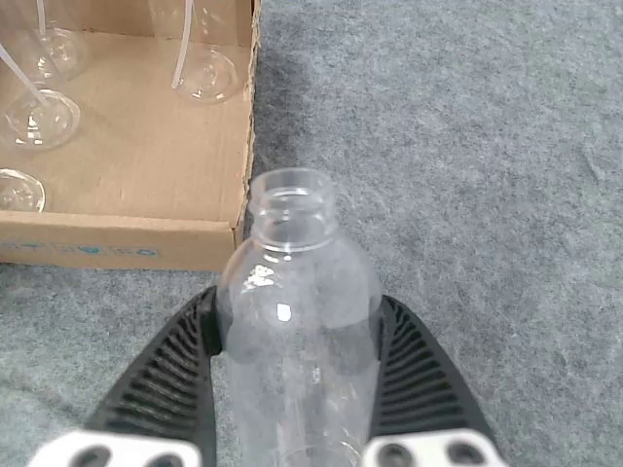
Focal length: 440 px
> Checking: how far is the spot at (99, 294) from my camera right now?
Depth: 21.3 cm.
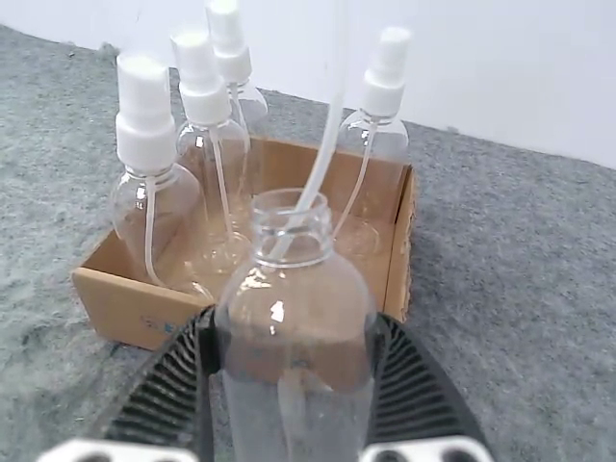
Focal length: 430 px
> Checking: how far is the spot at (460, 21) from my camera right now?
Depth: 43.1 cm.
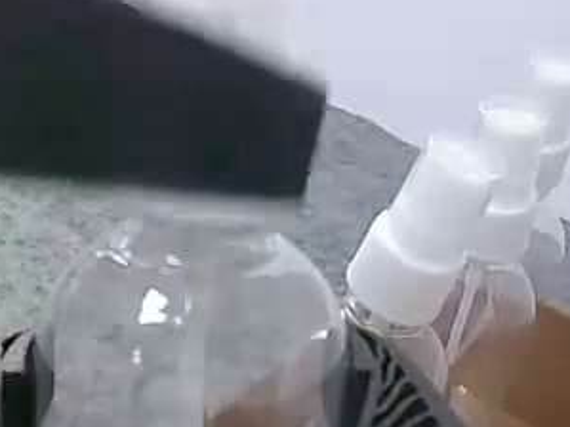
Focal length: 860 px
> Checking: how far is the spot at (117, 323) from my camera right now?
Depth: 11.7 cm.
